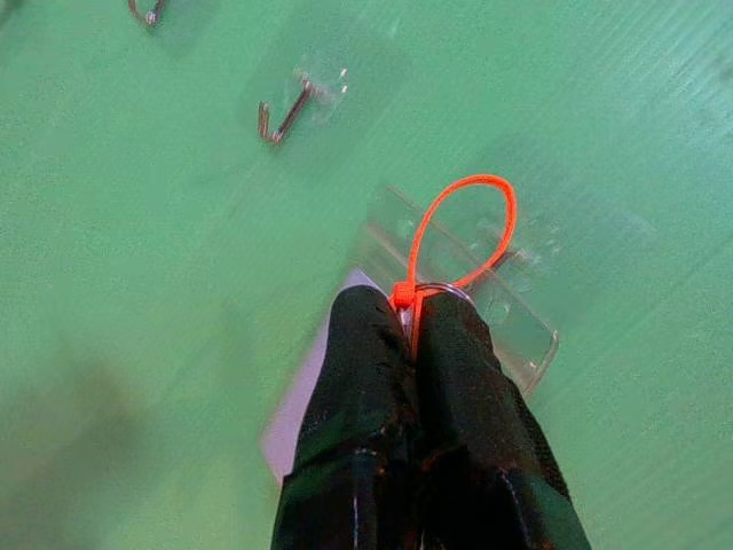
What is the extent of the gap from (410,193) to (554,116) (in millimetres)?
45

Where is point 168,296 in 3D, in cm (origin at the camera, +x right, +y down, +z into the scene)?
(-8.0, 1.0, 18.5)

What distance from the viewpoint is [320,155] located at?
155mm

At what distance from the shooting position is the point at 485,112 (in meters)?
0.133

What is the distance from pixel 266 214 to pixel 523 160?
8.8 cm

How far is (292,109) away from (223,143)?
0.102ft

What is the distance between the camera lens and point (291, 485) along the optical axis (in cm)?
6.1

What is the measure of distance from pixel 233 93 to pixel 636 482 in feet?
0.576

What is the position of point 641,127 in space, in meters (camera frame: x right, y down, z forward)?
(0.070, -0.036, 0.118)

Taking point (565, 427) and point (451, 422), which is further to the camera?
point (565, 427)

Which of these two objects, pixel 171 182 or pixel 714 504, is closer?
pixel 714 504

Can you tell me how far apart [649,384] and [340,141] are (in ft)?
0.371

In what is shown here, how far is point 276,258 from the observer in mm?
163

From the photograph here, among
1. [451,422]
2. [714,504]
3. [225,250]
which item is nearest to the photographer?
[451,422]

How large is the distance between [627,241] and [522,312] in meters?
0.032

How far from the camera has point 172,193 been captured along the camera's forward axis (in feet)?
0.600

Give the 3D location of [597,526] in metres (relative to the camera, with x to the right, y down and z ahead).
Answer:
(0.060, 0.068, 0.122)

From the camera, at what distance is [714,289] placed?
0.112 m

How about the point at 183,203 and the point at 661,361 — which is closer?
the point at 661,361

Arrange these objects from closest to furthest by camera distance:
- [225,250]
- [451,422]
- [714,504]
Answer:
[451,422] → [714,504] → [225,250]

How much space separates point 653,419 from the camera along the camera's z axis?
0.117 metres

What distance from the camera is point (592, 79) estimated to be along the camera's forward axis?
12.2 cm

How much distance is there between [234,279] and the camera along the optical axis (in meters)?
0.171
